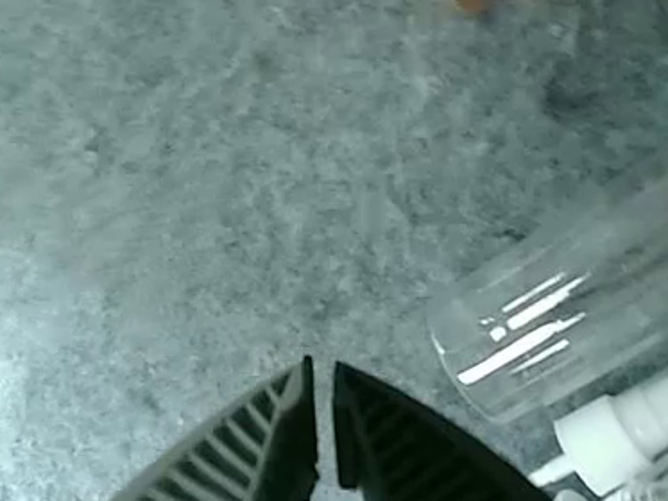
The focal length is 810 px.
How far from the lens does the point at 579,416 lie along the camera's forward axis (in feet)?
0.741

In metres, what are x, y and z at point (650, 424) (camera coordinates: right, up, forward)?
(0.087, -0.048, 0.217)

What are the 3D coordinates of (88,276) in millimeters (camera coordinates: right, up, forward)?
(-97, -10, 326)

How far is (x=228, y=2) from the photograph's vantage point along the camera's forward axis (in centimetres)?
31.4

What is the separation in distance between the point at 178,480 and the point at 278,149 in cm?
19.9

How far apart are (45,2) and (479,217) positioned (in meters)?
0.227

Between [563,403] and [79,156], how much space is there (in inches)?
8.61

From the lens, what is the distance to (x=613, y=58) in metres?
0.238

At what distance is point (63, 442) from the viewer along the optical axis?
0.319 metres

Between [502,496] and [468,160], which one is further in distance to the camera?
[468,160]

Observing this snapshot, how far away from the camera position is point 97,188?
1.087ft

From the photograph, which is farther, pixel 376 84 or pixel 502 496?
pixel 376 84

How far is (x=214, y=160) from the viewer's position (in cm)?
30.5

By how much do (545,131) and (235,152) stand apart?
116 mm

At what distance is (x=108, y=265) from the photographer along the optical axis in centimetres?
32.2

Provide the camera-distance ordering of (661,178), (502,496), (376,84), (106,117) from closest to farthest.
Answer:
(502,496)
(661,178)
(376,84)
(106,117)

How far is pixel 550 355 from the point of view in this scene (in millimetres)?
234

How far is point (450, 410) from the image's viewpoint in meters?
0.247

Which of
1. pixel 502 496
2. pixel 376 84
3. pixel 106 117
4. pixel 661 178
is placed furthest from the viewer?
pixel 106 117

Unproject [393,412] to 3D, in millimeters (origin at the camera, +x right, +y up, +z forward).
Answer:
(9, -24, 120)

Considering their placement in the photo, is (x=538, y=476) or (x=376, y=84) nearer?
(x=538, y=476)

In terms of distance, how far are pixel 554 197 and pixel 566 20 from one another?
56mm

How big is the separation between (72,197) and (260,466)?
255mm
